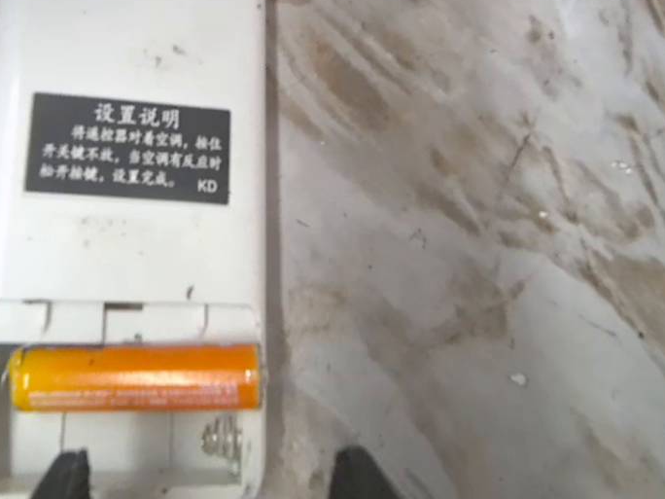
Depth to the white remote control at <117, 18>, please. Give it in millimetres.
114 millimetres

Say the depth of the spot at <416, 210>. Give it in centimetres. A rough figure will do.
16 centimetres

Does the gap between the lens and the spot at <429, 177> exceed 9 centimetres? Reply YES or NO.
YES

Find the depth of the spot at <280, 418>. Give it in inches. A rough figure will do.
6 inches

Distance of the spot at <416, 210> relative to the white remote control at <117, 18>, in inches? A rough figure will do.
3 inches

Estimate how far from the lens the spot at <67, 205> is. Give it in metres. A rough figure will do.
0.11 metres

